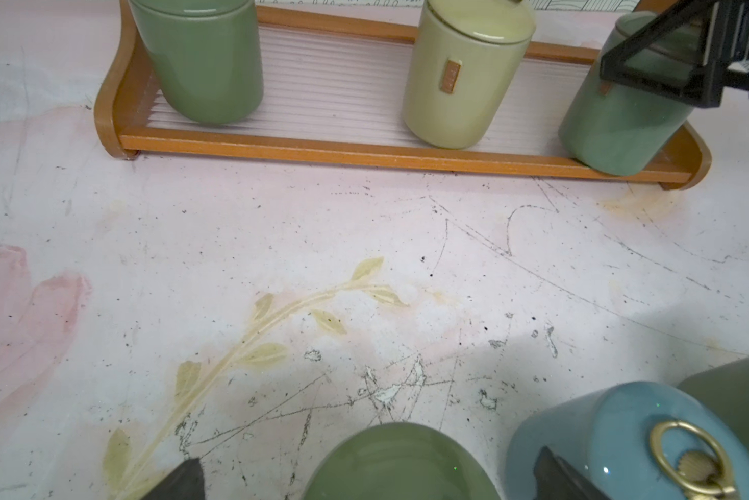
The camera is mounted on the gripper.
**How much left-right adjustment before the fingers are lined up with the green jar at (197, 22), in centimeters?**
10.3cm to the left to line up with the green jar at (197, 22).

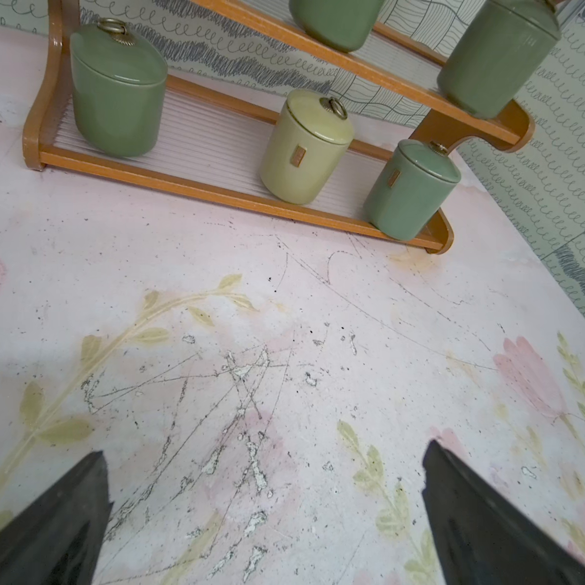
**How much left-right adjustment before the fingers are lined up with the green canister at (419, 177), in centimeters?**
16.4cm to the right to line up with the green canister at (419, 177).

